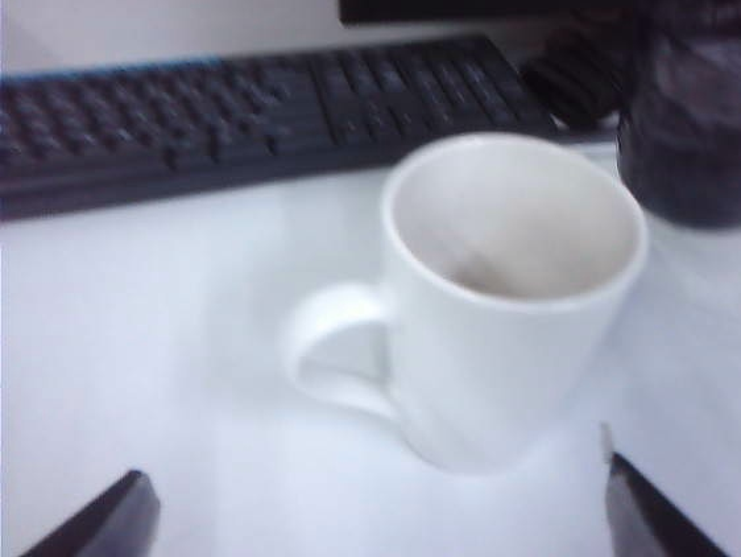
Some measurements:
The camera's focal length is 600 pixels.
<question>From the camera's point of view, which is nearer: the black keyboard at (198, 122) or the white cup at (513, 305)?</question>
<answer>the white cup</answer>
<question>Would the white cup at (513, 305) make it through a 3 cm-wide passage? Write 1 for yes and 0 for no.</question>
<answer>0</answer>
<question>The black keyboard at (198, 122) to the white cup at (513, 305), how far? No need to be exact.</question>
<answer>approximately 0.30 m</answer>
